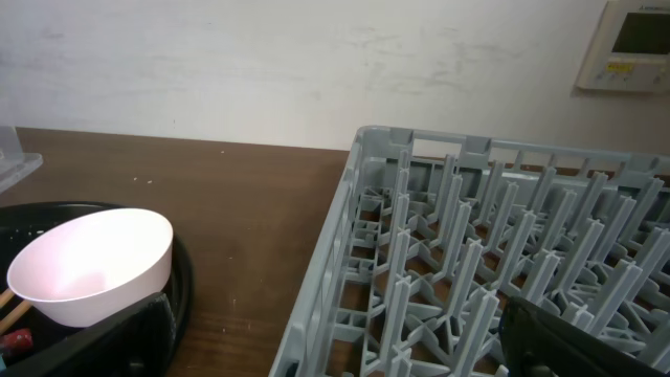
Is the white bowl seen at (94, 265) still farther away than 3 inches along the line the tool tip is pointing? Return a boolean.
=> True
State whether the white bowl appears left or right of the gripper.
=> Left
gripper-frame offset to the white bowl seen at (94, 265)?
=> 9.2 inches to the left, then 5.4 inches down, then 7.7 inches forward
